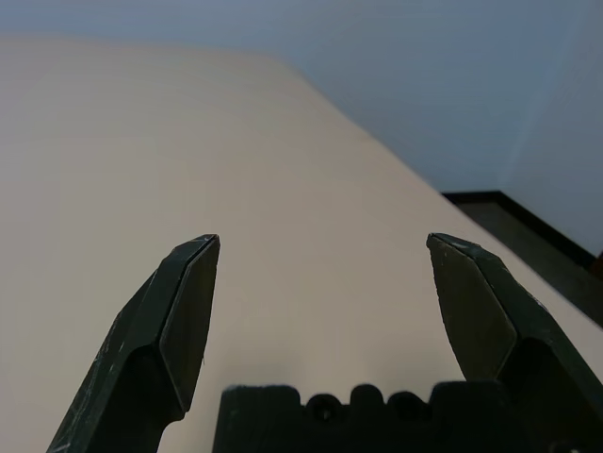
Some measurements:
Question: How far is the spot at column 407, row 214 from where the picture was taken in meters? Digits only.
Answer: 0.314

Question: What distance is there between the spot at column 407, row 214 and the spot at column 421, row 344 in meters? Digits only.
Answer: 0.140

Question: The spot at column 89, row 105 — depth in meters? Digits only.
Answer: 0.474

